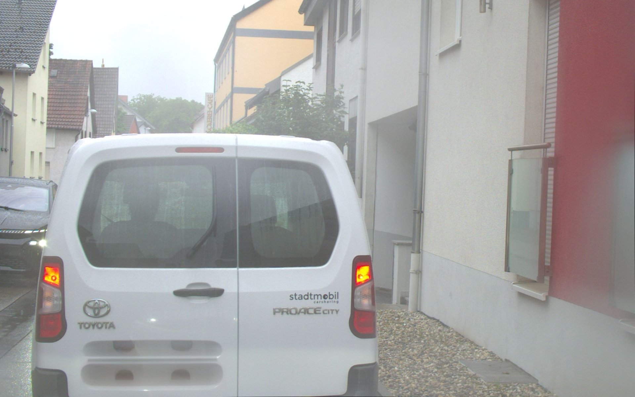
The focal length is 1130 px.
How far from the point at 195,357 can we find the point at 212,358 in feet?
0.26

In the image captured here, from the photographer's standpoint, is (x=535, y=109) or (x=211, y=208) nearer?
(x=211, y=208)

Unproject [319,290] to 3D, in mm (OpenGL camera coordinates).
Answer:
(23, -470, -5572)

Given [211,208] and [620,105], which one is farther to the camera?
[620,105]

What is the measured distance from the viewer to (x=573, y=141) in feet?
27.2

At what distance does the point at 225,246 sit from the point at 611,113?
309 centimetres

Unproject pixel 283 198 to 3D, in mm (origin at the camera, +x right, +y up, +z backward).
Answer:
(-157, -18, -5601)

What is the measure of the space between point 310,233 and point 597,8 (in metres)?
3.26

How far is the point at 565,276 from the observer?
8.37m

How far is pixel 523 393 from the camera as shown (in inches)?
336

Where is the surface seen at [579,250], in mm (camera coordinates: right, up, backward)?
(1881, -394, -8064)

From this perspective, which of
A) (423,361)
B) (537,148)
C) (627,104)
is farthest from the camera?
(423,361)

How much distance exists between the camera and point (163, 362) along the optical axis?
5.46 m

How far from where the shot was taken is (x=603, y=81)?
7.58 meters

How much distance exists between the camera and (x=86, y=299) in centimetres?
544

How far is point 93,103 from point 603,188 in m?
72.6

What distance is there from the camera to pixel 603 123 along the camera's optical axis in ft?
25.1

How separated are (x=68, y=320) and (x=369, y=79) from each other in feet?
49.1

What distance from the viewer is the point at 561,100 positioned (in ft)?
30.2

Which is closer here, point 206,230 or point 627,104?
point 206,230

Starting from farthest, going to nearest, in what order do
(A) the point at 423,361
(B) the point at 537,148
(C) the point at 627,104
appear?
(A) the point at 423,361 → (B) the point at 537,148 → (C) the point at 627,104

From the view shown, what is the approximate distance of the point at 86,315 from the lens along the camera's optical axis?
17.8 ft

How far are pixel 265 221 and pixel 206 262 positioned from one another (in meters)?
0.35
